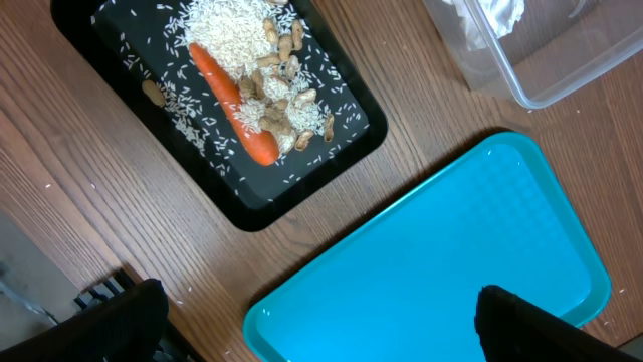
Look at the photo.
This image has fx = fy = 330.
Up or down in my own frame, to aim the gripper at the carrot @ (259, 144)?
down
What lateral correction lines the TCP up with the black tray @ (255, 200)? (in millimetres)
left: 75 millimetres
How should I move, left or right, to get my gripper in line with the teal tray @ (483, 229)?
right
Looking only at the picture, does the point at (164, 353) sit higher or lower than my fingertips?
lower
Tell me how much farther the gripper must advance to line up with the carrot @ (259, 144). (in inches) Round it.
9 inches
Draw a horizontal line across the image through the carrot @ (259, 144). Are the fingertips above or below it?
below
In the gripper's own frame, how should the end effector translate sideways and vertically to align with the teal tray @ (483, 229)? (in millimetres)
right: 198 millimetres and down: 156 millimetres
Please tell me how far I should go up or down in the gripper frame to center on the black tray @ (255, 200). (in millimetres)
down: 108 millimetres
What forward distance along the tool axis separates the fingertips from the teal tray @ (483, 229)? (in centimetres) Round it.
26 centimetres
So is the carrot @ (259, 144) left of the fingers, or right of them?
left
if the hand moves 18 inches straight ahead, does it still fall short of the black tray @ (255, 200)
no
